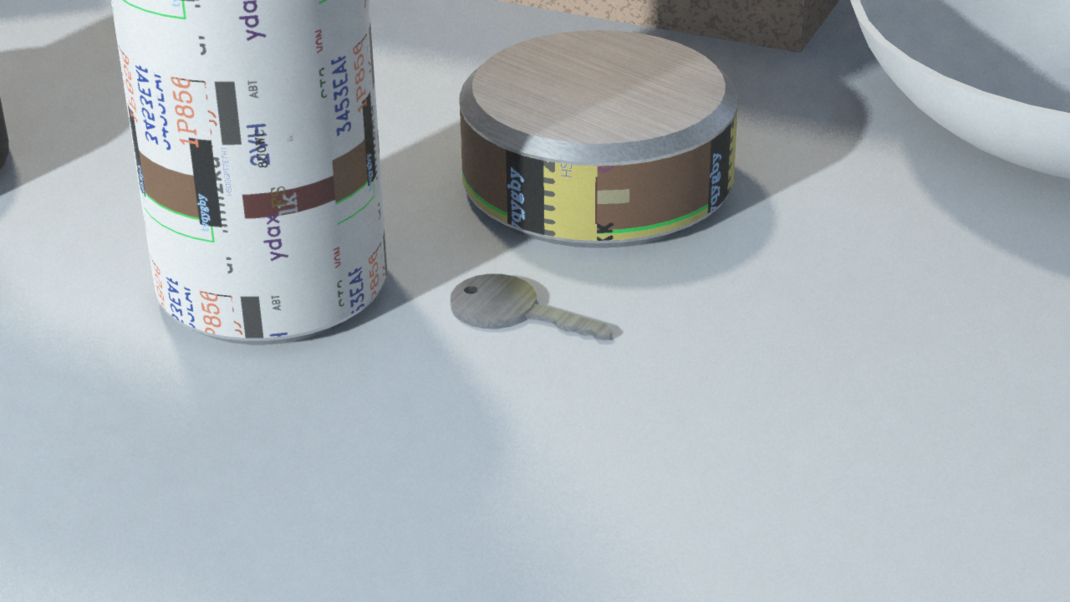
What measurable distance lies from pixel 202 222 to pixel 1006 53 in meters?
0.30

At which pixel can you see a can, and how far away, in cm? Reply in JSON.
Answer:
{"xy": [598, 138], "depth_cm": 52.2}

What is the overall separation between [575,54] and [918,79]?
10.6 cm

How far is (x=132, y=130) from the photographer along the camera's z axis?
479 millimetres

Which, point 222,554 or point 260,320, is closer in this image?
point 222,554

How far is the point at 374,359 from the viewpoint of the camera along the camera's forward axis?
1.612ft

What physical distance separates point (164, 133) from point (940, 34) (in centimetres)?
28.9

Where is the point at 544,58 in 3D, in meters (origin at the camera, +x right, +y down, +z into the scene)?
(0.003, -0.076, 0.566)

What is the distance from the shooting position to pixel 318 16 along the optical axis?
1.475ft

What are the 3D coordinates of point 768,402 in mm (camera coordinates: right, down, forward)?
(61, 26, 473)

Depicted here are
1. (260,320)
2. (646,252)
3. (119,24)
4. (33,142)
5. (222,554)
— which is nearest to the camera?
(222,554)

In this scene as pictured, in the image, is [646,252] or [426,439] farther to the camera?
[646,252]

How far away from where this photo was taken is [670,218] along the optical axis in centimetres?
53.4

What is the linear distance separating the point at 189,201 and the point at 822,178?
0.21 metres

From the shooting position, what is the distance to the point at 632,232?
0.53 meters

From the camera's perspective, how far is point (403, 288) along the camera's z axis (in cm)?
52.1

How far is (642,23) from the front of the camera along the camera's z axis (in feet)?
2.19

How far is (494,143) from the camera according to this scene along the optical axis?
530 mm
